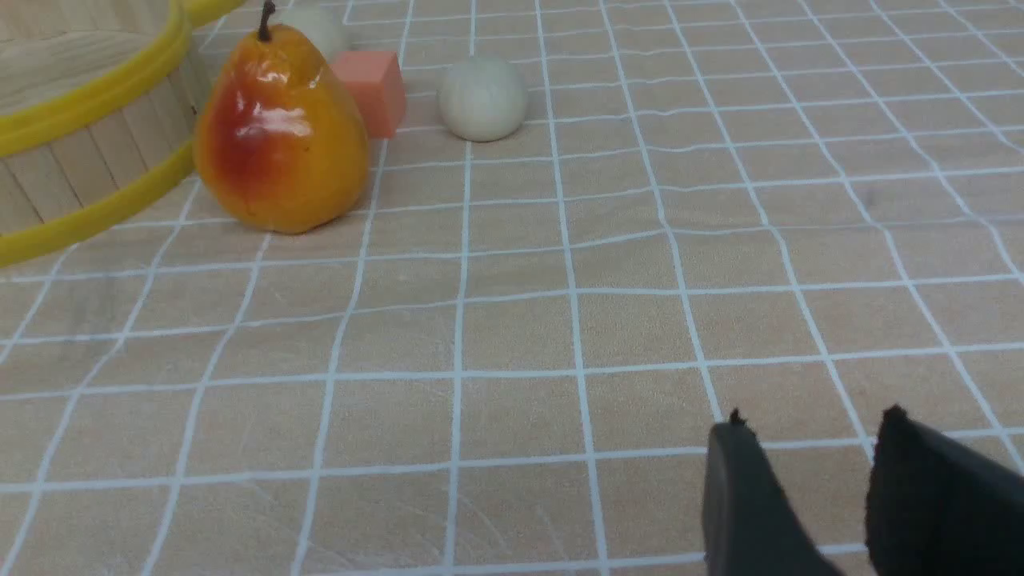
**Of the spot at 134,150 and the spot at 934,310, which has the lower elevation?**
spot at 934,310

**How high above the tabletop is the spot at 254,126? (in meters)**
0.062

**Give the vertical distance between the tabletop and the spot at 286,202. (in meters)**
0.027

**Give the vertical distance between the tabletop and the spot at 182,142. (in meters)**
0.017

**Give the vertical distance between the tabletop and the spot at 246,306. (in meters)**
0.000

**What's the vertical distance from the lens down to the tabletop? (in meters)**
0.223

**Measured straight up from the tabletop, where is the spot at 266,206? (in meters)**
0.025

